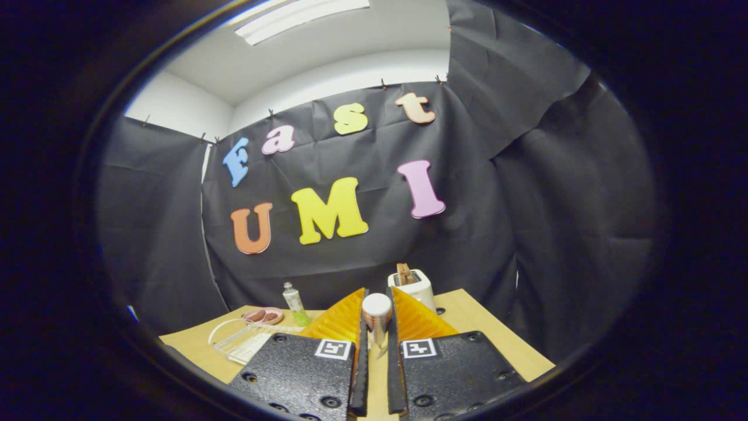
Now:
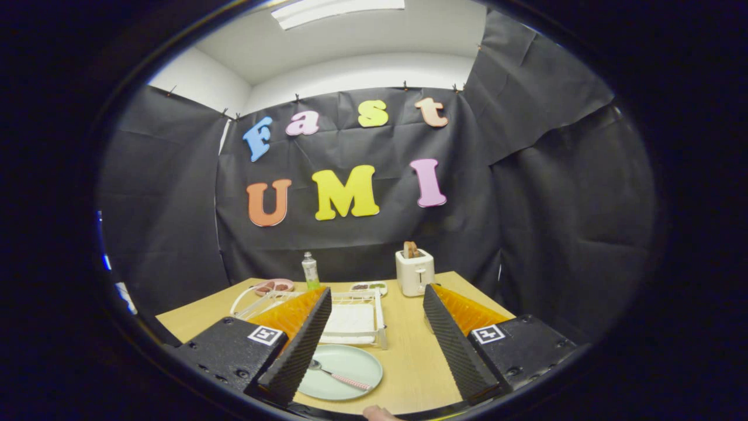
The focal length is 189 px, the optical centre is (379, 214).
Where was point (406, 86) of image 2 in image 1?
[384, 85]
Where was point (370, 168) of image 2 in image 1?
[353, 180]
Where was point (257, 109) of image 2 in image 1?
[235, 130]
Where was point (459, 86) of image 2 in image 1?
[442, 77]
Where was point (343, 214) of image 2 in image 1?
[329, 235]
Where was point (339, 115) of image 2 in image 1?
[315, 125]
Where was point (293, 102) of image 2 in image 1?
[267, 118]
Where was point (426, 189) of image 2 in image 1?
[419, 197]
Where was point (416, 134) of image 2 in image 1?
[401, 135]
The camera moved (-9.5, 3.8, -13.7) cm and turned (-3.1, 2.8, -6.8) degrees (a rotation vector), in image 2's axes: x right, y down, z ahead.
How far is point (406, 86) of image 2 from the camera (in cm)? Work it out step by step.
In image 1: (384, 85)
Lens distortion: too large to triangulate
Estimated depth ≈ 108.2 cm
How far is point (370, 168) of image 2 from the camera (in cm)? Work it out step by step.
In image 1: (353, 180)
Lens distortion: too large to triangulate
Estimated depth ≈ 102.3 cm
